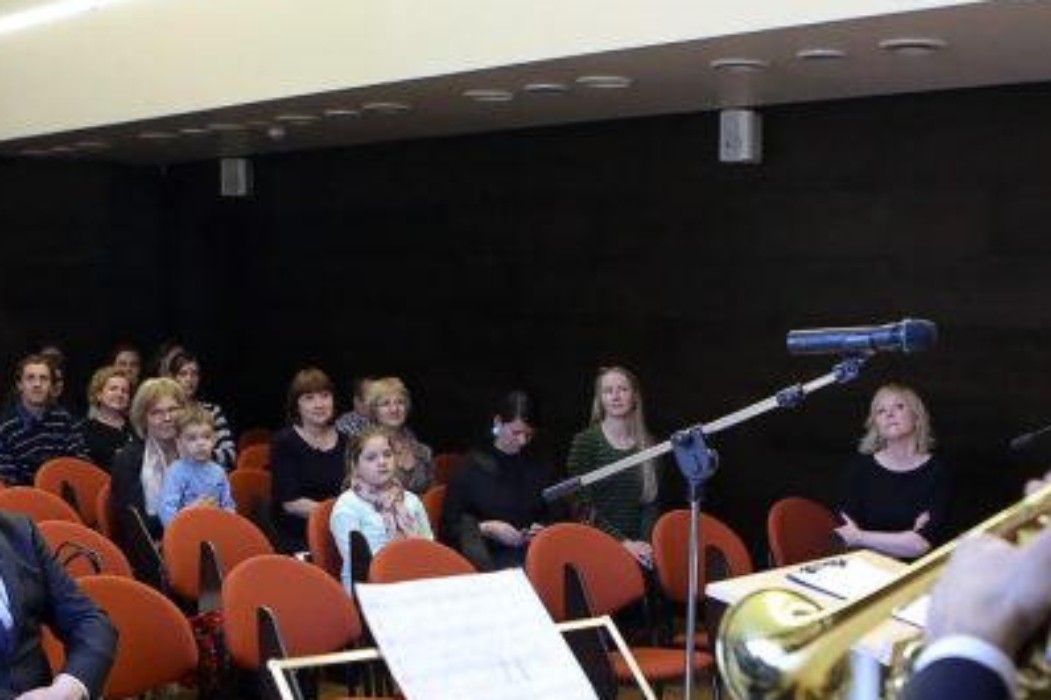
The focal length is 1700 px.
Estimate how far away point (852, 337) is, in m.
3.127
